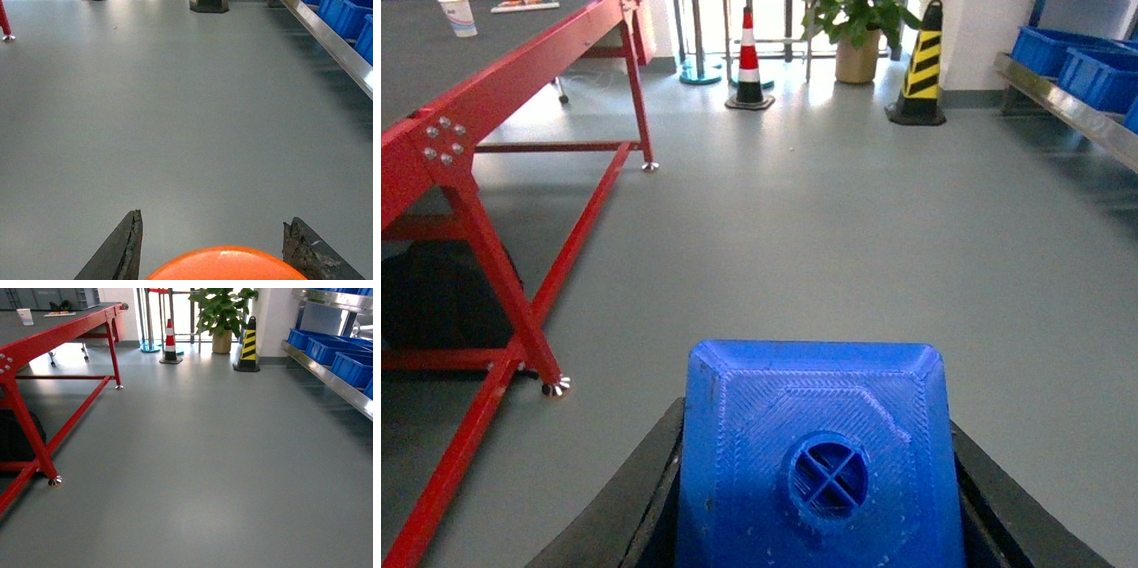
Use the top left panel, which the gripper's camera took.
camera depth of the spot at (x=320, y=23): 193.8cm
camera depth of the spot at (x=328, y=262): 7.4cm
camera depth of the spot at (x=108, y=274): 6.3cm
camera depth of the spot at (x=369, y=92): 153.4cm
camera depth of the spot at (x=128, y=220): 9.4cm
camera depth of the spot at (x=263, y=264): 7.0cm
